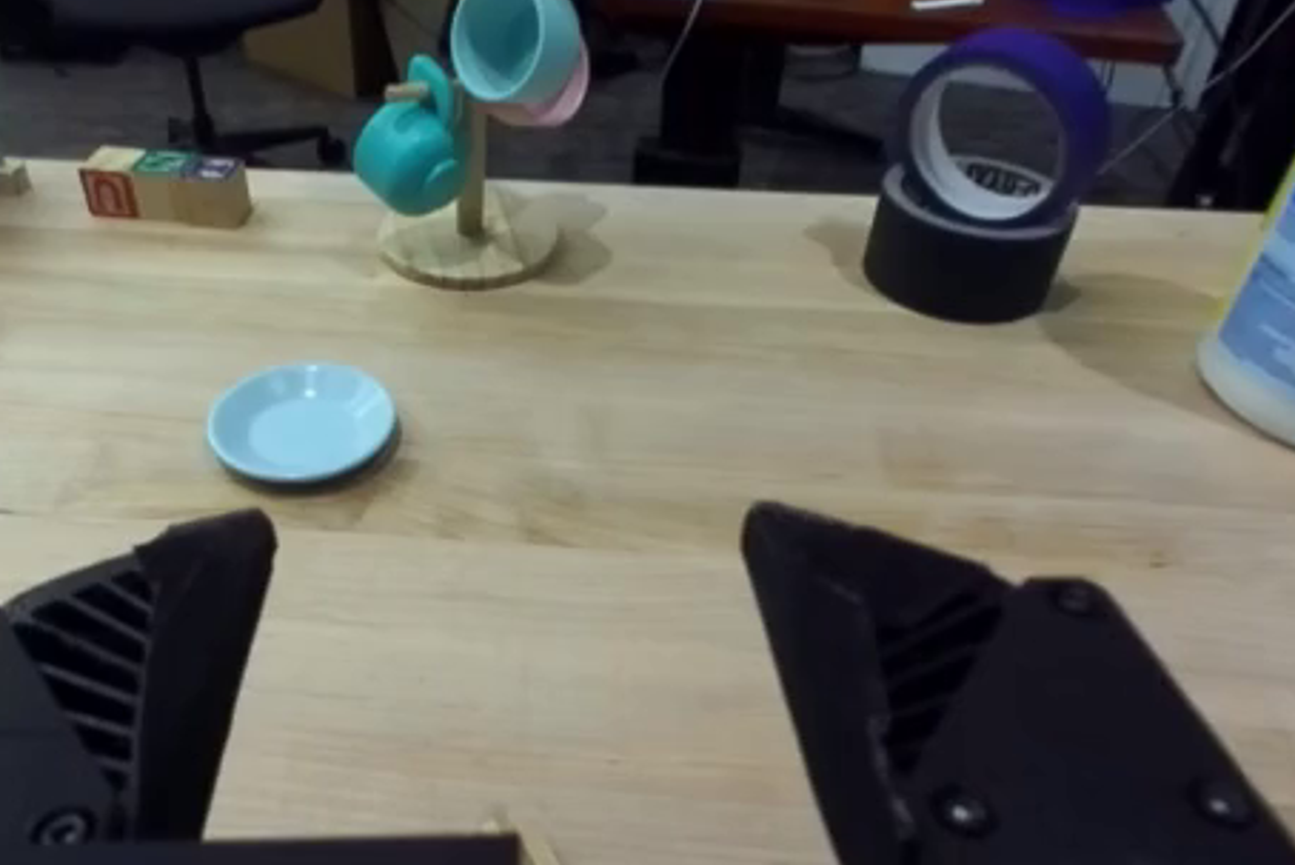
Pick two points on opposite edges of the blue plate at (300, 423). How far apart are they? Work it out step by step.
Real span ≈ 7.8 cm
Edges: (209, 423), (395, 423)
Span in pixels = 395 − 209 = 186 px
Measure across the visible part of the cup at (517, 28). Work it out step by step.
Real span ≈ 6.0 cm
Edges: (452, 28), (577, 28)
Span in pixels = 577 − 452 = 125 px
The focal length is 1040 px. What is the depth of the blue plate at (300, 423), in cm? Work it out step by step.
Depth = focal length × real span ÷ span in pixels = 1040 × 7.8 ÷ 186 = 43.6 cm
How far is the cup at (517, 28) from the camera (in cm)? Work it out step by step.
Depth = focal length × real span ÷ span in pixels = 1040 × 6.0 ÷ 125 = 49.9 cm
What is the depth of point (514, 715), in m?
0.340
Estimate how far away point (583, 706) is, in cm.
34.2
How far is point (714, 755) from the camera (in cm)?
32.9
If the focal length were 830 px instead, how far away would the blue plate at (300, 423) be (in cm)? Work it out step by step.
Depth = focal length × real span ÷ span in pixels = 830 × 7.8 ÷ 186 = 34.8 cm
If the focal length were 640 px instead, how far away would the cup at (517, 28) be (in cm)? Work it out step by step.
Depth = focal length × real span ÷ span in pixels = 640 × 6.0 ÷ 125 = 30.7 cm
